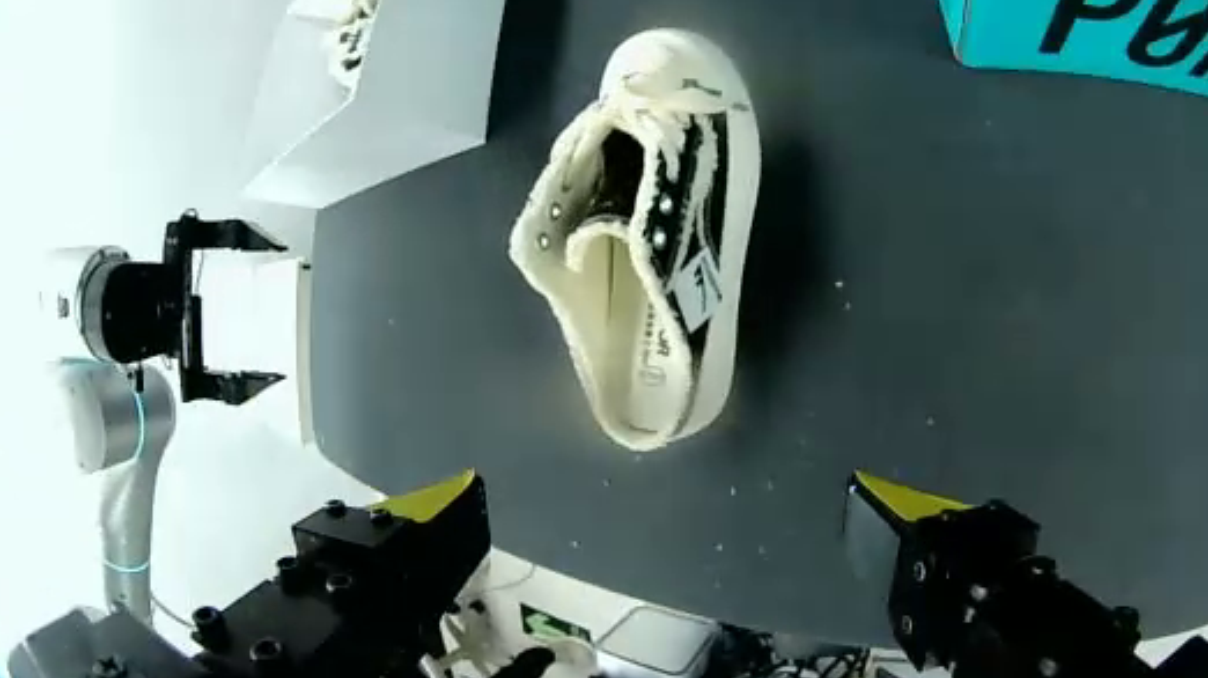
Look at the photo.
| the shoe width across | 12.8 centimetres |
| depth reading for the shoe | 21.1 centimetres |
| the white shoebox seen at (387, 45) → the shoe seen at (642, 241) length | 28.4 centimetres |
